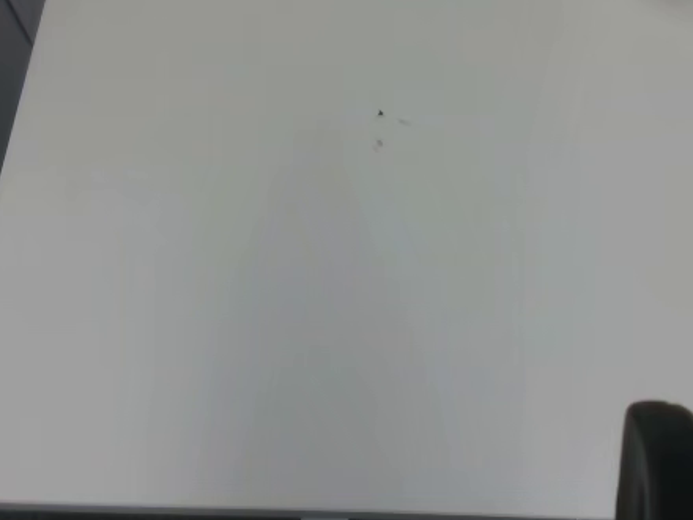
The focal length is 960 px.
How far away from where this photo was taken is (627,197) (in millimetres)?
526

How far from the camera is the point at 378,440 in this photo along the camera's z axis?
18.70 inches

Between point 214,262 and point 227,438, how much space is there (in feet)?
0.326

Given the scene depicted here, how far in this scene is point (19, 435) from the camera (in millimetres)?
492

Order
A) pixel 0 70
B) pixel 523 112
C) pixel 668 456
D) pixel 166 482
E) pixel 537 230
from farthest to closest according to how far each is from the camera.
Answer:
pixel 0 70 > pixel 523 112 > pixel 537 230 > pixel 166 482 > pixel 668 456

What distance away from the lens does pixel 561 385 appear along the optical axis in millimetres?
480

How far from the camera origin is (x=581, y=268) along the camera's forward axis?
508 mm

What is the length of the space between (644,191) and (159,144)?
27.7cm

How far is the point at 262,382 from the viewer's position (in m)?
0.494

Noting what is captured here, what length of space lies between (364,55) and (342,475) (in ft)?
0.839

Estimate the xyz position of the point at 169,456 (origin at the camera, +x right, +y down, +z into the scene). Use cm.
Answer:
(-8.6, 9.6, 48.1)

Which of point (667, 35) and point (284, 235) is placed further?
point (667, 35)

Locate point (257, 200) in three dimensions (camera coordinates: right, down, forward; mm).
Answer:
(-50, -33, 544)

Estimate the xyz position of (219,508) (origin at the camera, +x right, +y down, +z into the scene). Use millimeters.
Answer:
(-60, 118, 467)

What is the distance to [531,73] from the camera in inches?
22.38

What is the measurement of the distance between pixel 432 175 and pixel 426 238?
4.1cm

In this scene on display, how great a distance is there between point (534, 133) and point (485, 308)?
0.377 feet

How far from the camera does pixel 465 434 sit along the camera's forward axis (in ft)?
1.550

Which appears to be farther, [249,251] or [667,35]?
[667,35]

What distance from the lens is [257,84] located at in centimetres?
58.0

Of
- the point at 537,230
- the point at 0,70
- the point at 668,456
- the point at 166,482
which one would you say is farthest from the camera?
the point at 0,70

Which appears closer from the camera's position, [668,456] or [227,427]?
[668,456]

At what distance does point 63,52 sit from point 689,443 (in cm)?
55.6
